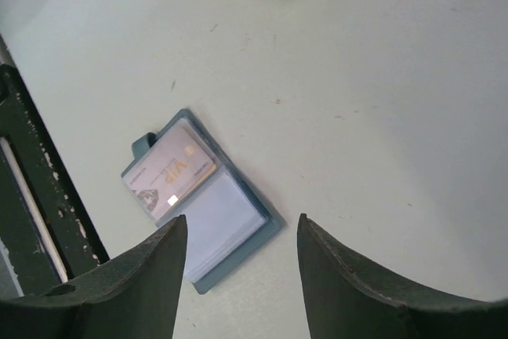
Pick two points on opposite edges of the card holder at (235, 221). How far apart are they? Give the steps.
True span ~ 16.3 cm
Opposite edges: (141, 137), (243, 260)
Span in the image = sqrt((243 - 141)**2 + (260 - 137)**2) = 160 px
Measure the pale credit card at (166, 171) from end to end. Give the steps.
True span ~ 8.4 cm
Opposite edges: (138, 197), (198, 144)
Span in the image = sqrt((198 - 138)**2 + (197 - 144)**2) = 80 px
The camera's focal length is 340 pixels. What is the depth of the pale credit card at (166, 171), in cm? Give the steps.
Depth = focal length * true span / span in the image = 340 * 8.4 / 80 = 35.7 cm
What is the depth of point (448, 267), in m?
0.268
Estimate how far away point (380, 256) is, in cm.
28.4
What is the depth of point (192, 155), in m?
0.331
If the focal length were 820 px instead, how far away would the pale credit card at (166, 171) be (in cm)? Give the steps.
Depth = focal length * true span / span in the image = 820 * 8.4 / 80 = 86.1 cm
